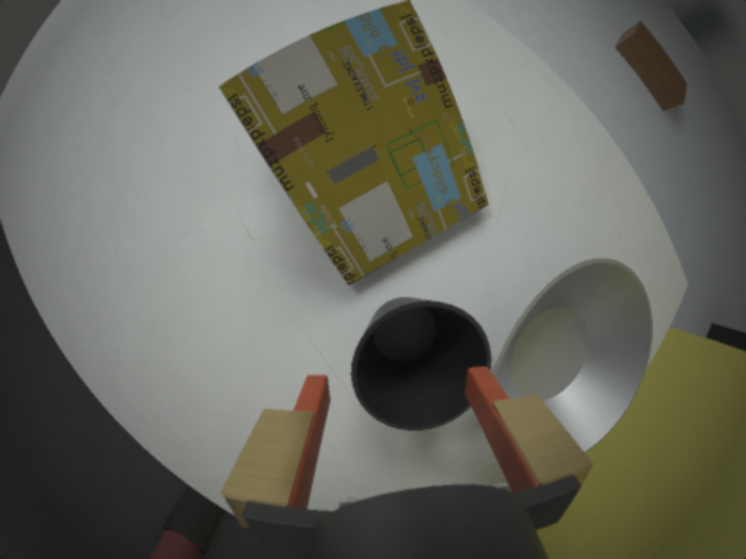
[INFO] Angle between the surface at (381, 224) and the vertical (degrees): 62°
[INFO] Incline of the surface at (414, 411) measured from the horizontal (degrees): 81°
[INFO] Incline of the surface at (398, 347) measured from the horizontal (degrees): 0°
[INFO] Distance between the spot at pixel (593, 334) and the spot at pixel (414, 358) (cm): 20.2 cm
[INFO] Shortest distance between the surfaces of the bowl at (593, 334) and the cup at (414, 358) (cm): 2.0 cm
